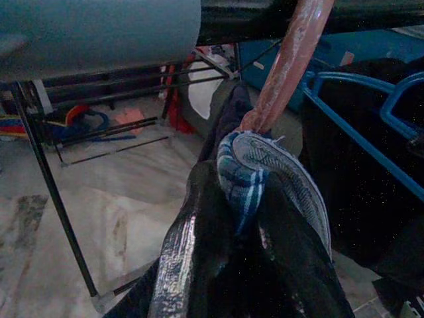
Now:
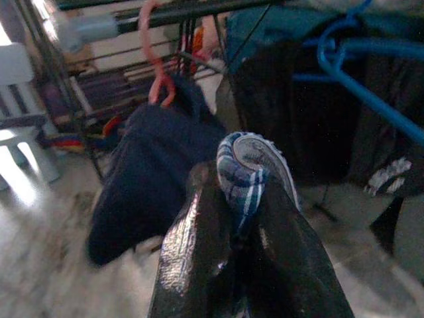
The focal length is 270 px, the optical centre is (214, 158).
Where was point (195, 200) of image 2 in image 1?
on the gripper
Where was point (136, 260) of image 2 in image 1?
[95, 302]
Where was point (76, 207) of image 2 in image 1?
[20, 216]
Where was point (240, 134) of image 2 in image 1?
on the gripper
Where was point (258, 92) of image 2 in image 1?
[319, 141]
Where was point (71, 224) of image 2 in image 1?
[11, 240]
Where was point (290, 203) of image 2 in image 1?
on the gripper
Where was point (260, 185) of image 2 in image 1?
on the gripper
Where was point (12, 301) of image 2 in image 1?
out of view
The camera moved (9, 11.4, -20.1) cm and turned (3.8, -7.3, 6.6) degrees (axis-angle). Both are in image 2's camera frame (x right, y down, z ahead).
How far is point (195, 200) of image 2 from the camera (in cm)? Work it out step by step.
In image 1: it moves with the camera, so can't triangulate
Depth by eye ≈ 6.7 cm
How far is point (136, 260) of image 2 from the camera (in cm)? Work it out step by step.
In image 1: (95, 302)
Lens distortion: small
With the camera's turn undone = (95, 302) rotated by (-3.8, 7.3, -6.6) degrees = (148, 330)
Disparity in y = 330 − 260 = 70 px
Pixels from centre = 330 − 158 = 172 px
Depth = (focal length × move down − pixels from centre × move ahead) ÷ disparity = (270 × 11.4 − 172 × (-20.1)) ÷ 70 = (3078 − (-3457.2)) ÷ 70 = 6535.2 ÷ 70 = 93.4 cm
